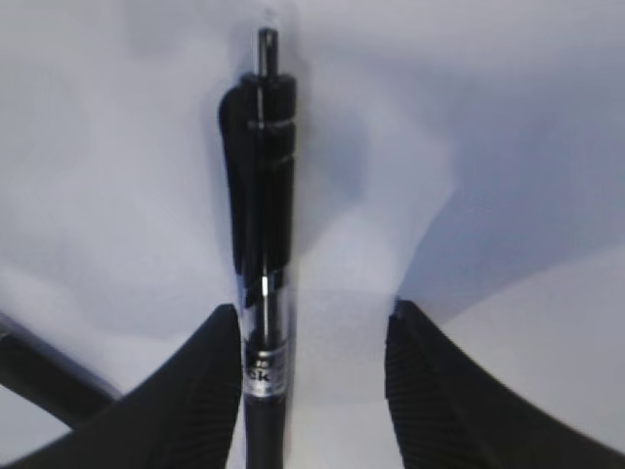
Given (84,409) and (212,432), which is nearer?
(212,432)

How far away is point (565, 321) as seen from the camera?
11.5 centimetres

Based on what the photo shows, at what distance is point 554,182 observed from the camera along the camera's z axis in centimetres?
10.0

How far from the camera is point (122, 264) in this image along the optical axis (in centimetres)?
12.7

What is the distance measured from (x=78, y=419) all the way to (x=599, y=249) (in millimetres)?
147

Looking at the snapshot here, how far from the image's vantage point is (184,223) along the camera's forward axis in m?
0.12

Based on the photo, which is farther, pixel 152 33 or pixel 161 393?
pixel 152 33

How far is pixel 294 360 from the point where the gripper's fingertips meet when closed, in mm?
20

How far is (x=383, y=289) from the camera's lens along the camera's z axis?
4.68 inches

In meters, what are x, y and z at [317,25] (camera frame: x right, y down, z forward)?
(0.001, -0.037, 0.093)

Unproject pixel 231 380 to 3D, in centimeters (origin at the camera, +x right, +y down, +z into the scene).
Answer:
(-1.8, 3.7, 10.8)

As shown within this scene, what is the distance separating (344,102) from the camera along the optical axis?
0.325ft

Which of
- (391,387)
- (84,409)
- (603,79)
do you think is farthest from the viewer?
(84,409)

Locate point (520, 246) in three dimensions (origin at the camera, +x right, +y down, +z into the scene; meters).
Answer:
(0.046, 0.007, 0.108)

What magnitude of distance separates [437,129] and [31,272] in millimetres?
113

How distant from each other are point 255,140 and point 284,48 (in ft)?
0.06

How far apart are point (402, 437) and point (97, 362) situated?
94mm

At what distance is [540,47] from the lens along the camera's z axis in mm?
89

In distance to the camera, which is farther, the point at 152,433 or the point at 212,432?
the point at 212,432

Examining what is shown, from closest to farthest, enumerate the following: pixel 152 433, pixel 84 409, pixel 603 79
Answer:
pixel 152 433, pixel 603 79, pixel 84 409

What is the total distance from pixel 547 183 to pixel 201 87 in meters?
0.07

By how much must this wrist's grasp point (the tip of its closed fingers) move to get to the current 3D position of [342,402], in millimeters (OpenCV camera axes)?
(9, 28, 17)

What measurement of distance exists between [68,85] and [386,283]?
0.09 metres

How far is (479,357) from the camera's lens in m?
0.12

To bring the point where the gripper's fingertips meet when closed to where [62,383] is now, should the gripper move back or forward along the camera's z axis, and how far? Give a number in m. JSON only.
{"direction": "forward", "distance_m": 0.021}

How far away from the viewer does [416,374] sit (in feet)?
0.30

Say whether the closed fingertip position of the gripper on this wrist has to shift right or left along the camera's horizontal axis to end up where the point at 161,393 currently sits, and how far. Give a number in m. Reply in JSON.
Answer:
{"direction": "left", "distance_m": 0.024}
